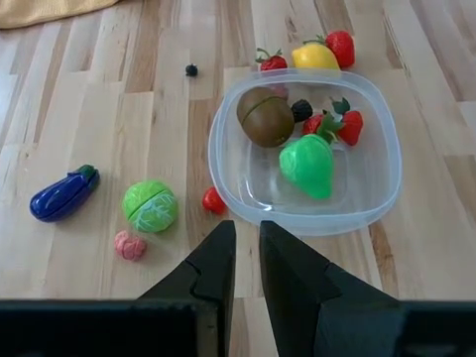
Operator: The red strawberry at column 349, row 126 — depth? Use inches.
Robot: 13.1
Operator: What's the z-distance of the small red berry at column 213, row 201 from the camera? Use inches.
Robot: 12.4
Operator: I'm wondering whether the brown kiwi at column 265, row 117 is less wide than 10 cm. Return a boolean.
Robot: true
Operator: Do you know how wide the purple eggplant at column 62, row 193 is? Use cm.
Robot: 3.4
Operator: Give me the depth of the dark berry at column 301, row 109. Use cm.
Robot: 34.7
